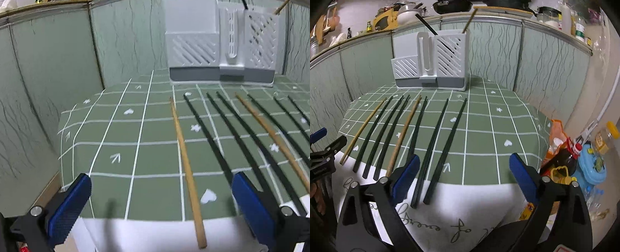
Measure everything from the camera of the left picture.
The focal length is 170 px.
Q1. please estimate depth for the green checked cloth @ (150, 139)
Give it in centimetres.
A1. 21.4 centimetres

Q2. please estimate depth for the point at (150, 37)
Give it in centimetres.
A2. 68.3 centimetres

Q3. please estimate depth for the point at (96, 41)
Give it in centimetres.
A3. 77.2 centimetres

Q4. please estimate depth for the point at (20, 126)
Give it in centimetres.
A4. 46.6 centimetres

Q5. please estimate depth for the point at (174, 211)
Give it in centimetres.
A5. 13.2 centimetres

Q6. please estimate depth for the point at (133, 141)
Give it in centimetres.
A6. 21.4 centimetres

